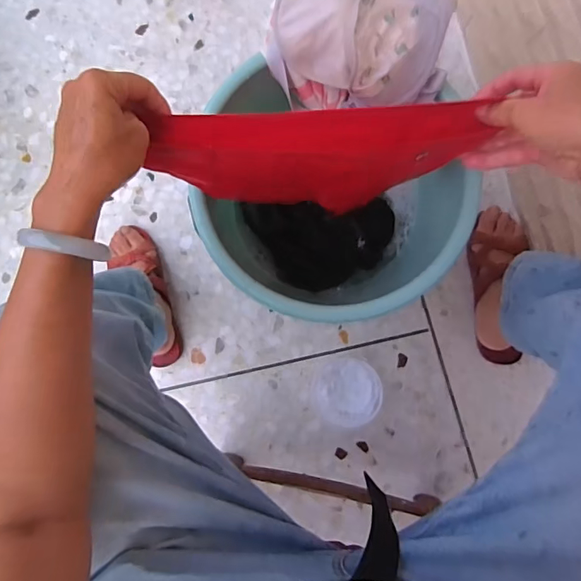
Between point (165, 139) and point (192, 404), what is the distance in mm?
547

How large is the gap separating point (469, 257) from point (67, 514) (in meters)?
0.684

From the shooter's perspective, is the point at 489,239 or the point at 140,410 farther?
the point at 489,239

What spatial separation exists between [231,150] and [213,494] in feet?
0.984

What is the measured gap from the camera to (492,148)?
1.367 ft

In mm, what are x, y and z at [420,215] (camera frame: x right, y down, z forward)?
(184, -109, 646)

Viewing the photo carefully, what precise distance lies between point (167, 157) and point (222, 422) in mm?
538

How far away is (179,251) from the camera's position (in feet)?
2.624

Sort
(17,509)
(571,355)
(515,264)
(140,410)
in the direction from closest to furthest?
(17,509)
(140,410)
(571,355)
(515,264)

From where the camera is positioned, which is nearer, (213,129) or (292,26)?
(213,129)

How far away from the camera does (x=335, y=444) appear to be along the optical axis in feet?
2.619

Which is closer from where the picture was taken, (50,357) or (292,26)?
(50,357)

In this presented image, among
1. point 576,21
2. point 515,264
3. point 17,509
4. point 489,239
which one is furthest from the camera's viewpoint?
point 489,239

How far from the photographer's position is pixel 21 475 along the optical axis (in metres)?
0.268

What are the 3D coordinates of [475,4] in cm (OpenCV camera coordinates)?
(29.9, -46.4, 71.8)

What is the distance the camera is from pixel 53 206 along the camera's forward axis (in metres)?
0.284

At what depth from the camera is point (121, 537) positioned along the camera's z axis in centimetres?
34.9

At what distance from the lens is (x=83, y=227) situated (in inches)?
11.36

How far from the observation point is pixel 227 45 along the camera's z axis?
794 millimetres

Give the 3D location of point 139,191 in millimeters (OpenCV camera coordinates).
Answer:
(-277, -183, 797)

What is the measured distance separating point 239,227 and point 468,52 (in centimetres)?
52.2

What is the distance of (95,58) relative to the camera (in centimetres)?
80.2

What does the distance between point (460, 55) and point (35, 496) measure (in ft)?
2.883
